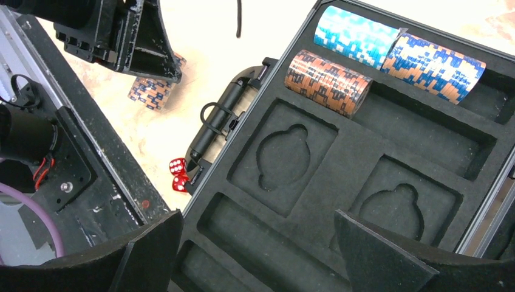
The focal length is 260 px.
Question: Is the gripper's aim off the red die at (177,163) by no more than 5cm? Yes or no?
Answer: No.

